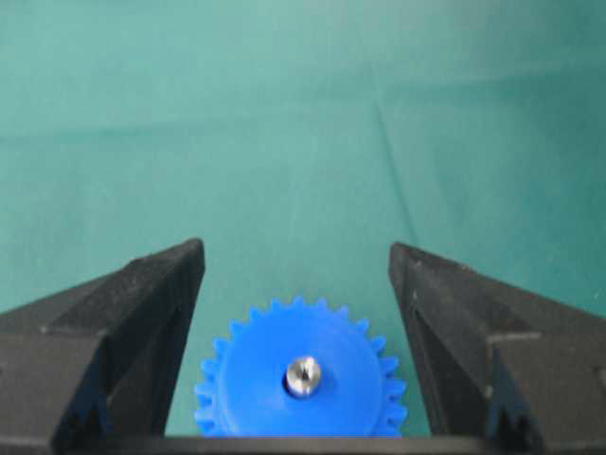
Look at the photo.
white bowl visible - false
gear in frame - true
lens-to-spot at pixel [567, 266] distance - 0.296 metres
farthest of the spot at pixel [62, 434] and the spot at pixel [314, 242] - the spot at pixel [314, 242]
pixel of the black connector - not visible
